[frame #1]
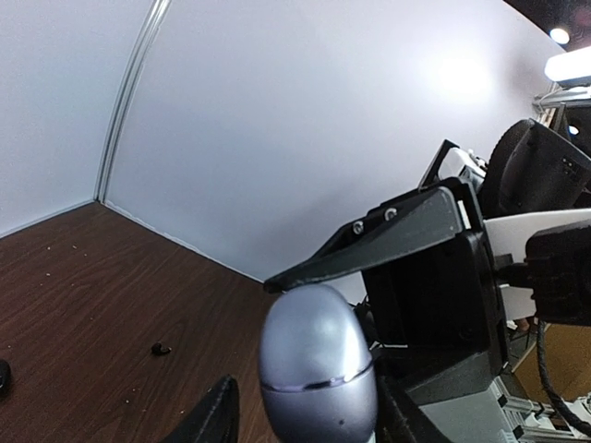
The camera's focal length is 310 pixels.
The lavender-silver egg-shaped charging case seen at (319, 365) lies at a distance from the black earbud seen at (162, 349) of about 18 in.
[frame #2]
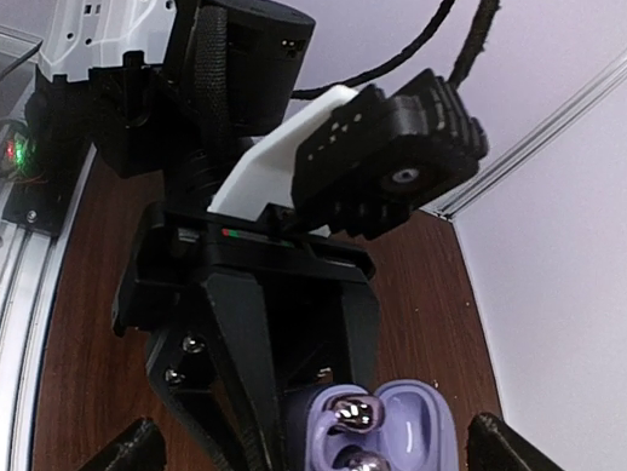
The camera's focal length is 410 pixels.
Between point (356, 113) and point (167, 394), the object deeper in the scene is point (167, 394).
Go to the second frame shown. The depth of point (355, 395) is 4 in.
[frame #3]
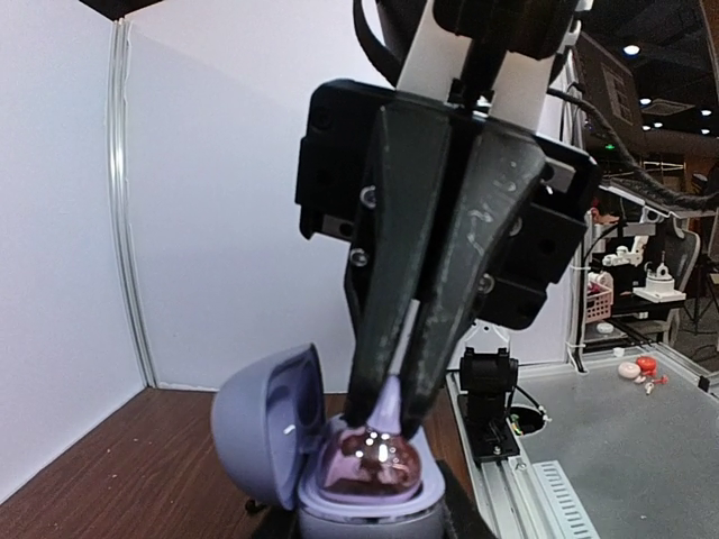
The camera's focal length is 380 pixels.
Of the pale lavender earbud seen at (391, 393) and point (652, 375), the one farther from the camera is point (652, 375).
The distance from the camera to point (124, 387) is 29 in.
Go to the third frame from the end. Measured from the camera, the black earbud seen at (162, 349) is 17 in away.
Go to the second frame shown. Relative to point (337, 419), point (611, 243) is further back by 19 in.
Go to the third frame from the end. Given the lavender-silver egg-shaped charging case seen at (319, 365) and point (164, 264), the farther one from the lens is point (164, 264).
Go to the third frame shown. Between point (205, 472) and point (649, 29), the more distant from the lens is point (649, 29).
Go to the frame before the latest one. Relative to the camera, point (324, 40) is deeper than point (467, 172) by 17 in.
